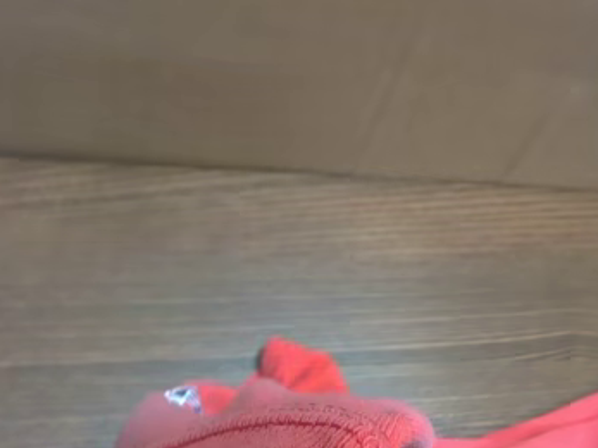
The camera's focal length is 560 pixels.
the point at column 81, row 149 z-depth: 45.1 cm.
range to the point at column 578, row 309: 46.4 cm.
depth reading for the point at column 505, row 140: 46.9 cm.
